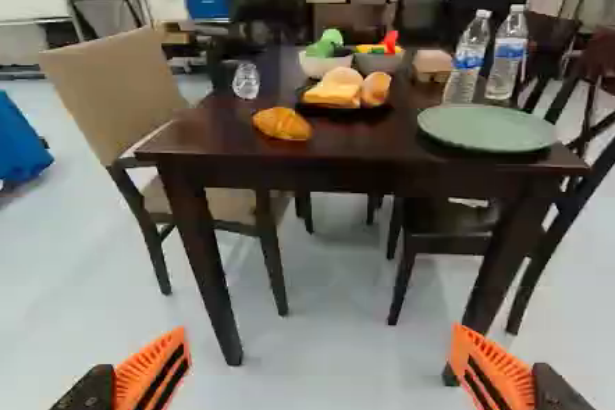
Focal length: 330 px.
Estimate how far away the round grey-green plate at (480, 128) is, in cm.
60.7
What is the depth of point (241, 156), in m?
0.588
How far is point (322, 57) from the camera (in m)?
0.957
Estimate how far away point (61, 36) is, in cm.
397.8
